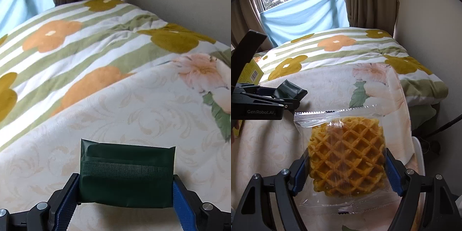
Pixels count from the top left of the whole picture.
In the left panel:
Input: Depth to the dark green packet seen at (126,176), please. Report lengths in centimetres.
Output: 11.1
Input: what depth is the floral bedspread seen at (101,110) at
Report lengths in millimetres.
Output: 162
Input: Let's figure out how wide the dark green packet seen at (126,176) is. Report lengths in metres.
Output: 0.049
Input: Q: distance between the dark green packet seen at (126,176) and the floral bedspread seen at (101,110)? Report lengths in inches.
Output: 3.2
